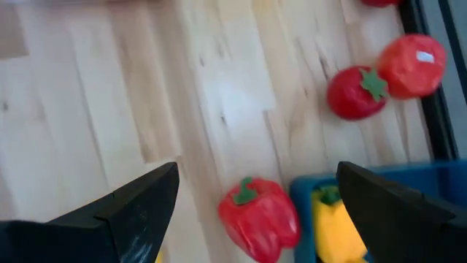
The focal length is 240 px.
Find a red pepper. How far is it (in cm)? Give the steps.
Location: (258, 215)
Endpoints: (235, 187), (284, 247)
Apparent span = √((284 − 235)² + (247 − 187)²) = 77 px
True span ≈ 8.0 cm
Distance from the camera = focal length × true span ÷ apparent span = 240 × 8.0 ÷ 77 = 24.9 cm
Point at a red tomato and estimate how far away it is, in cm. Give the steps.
Location: (412, 58)
Endpoints: (411, 34), (411, 98)
Apparent span = 98 − 34 = 64 px
True span ≈ 7.9 cm
Distance from the camera = focal length × true span ÷ apparent span = 240 × 7.9 ÷ 64 = 29.6 cm
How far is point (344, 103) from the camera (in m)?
0.275
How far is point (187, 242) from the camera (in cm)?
27.9
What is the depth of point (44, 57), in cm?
25.8
